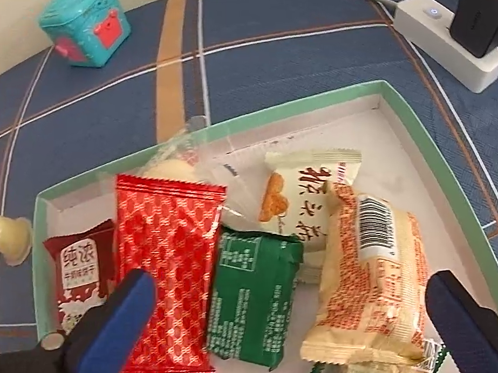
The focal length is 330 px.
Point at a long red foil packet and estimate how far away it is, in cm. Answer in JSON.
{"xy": [166, 280], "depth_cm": 16.1}
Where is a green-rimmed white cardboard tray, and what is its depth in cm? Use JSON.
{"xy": [437, 166], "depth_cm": 20.5}
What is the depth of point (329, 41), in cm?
29.9
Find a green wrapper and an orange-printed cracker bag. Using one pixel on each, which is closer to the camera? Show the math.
Green wrapper: at (255, 302), depth ≈ 16.3 cm
Orange-printed cracker bag: at (367, 280), depth ≈ 14.3 cm
Depths: 14.3 < 16.3
Closer to the camera: orange-printed cracker bag
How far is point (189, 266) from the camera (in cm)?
16.7
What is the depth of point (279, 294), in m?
0.164
